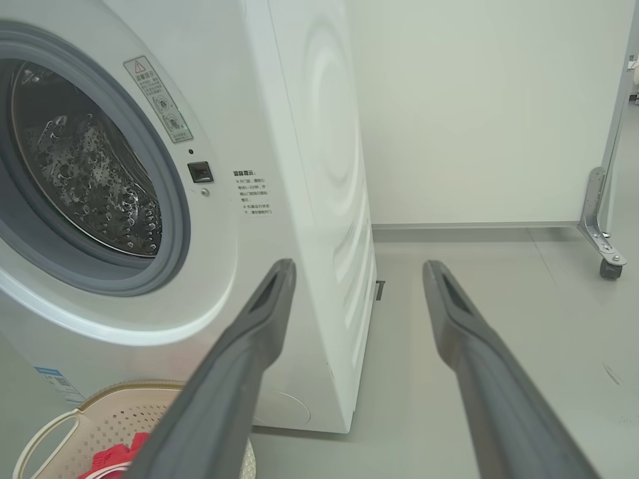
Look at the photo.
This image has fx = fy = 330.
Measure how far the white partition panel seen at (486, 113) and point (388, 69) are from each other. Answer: 26.4 centimetres
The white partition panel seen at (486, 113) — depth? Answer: 78.9 centimetres
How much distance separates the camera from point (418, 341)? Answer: 69.9 centimetres
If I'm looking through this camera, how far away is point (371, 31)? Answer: 76.8 centimetres
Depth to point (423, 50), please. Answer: 76.0 centimetres
